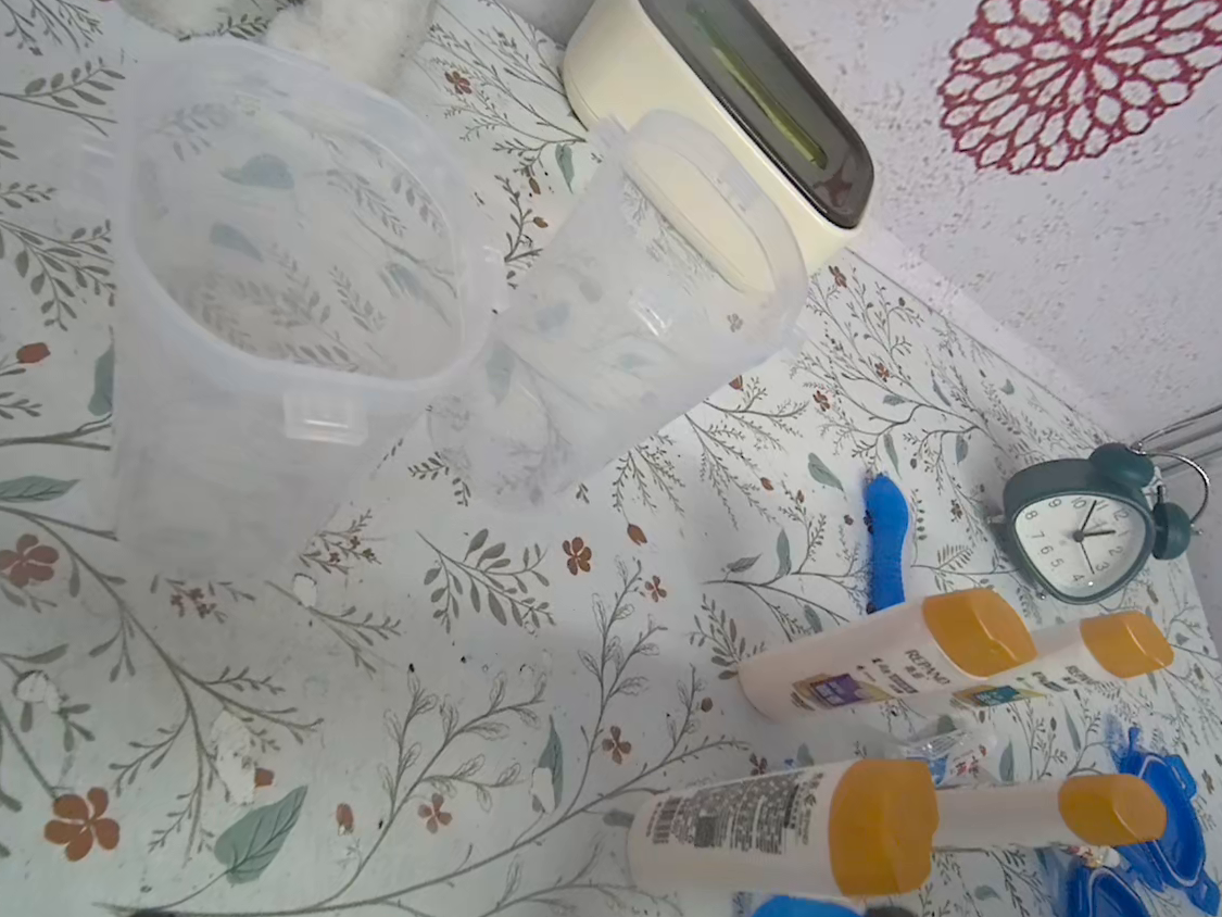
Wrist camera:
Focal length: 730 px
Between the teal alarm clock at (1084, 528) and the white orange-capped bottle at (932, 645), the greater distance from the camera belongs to the teal alarm clock.
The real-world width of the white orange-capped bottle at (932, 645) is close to 3 cm.
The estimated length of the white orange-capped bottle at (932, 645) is 12 cm.
